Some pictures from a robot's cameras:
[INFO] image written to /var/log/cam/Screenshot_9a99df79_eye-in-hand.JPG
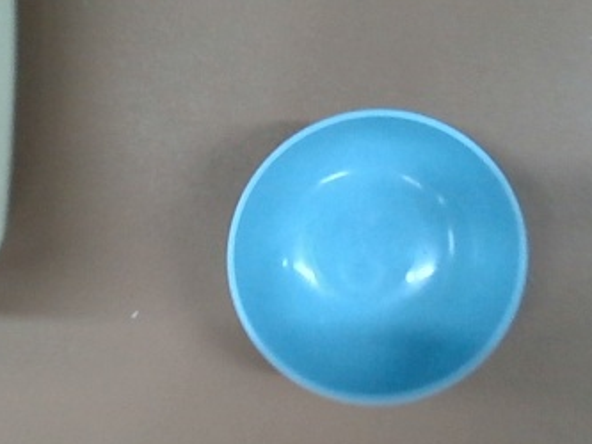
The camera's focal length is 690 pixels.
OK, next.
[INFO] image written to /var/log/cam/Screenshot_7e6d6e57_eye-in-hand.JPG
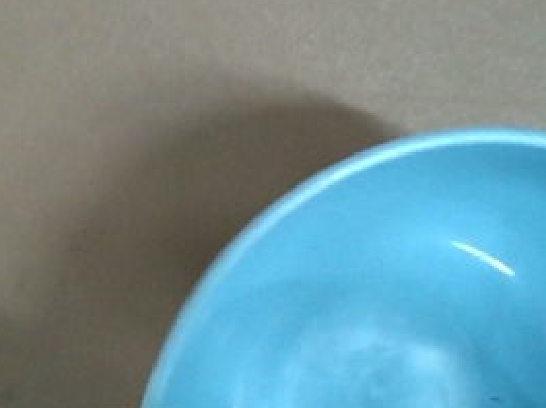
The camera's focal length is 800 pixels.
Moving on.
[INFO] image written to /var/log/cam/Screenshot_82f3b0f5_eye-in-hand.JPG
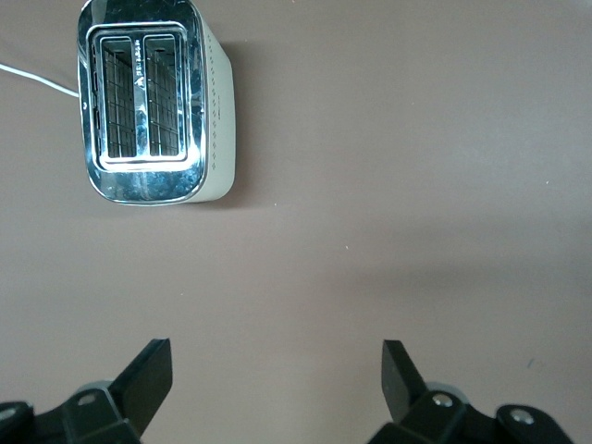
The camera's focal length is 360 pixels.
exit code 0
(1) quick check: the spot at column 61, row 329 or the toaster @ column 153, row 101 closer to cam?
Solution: The toaster @ column 153, row 101
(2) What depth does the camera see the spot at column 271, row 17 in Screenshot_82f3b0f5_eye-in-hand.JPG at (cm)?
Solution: 58 cm
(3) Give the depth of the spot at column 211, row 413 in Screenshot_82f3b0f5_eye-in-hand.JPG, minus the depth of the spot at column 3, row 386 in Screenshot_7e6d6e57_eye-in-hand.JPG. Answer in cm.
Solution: 44 cm
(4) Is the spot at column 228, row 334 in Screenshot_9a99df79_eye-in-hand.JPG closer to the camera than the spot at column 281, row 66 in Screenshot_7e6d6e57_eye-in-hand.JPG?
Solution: Nope
